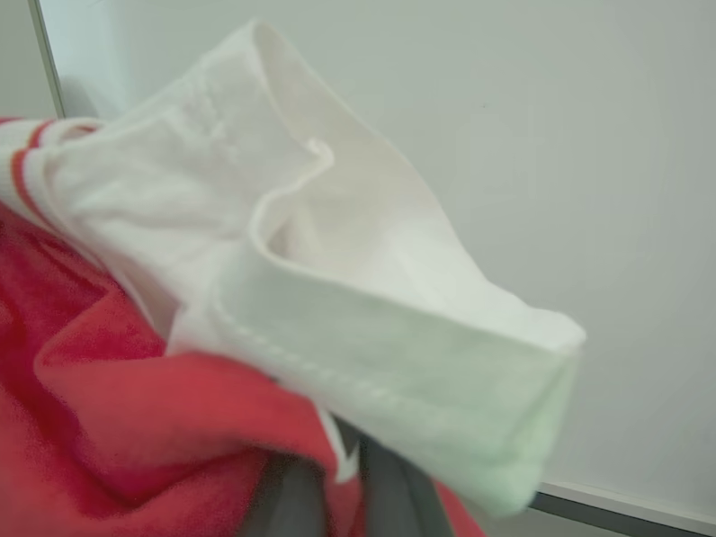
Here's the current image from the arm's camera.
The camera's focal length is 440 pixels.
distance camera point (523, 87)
543 millimetres
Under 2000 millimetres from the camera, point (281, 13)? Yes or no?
Yes
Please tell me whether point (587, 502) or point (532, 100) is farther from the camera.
Point (587, 502)
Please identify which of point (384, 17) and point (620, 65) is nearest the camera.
Point (620, 65)
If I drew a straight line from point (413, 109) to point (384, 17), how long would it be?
114 millimetres
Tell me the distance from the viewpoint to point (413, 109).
614 millimetres
